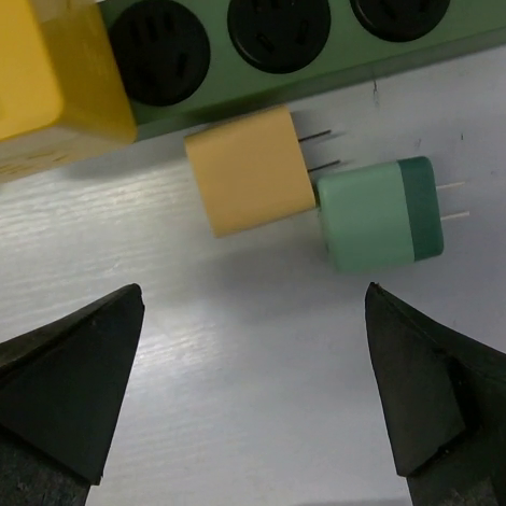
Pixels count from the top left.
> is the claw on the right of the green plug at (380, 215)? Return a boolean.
false
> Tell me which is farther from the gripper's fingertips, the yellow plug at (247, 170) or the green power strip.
the green power strip
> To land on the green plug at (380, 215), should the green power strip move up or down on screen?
down
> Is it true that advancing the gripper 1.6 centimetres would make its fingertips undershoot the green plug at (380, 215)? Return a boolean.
true
